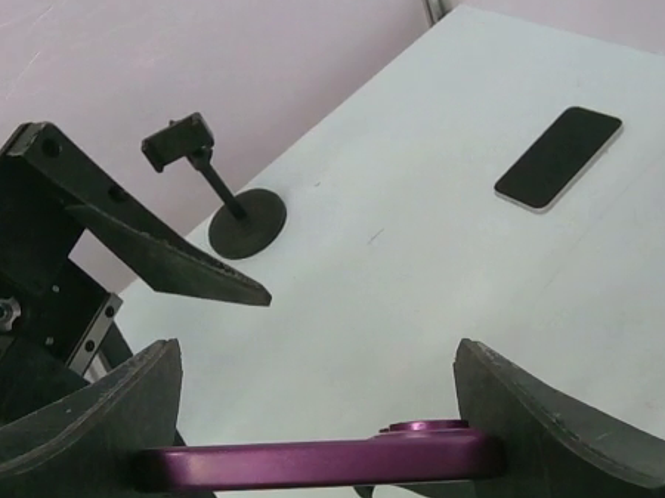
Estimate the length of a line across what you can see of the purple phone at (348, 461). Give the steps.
True span ≈ 7.1 cm
Opposite edges: (135, 485), (502, 445)
Span in pixels = √((502 − 135)² + (485 − 445)²) = 369 px
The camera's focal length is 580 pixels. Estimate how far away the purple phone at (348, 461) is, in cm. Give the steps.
Distance = focal length × true span / span in pixels = 580 × 7.1 / 369 = 11.2 cm
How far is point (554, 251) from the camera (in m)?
0.575
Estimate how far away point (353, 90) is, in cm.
92.0
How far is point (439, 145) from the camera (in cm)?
72.7
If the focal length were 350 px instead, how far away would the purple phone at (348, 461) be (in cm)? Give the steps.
Distance = focal length × true span / span in pixels = 350 × 7.1 / 369 = 6.7 cm
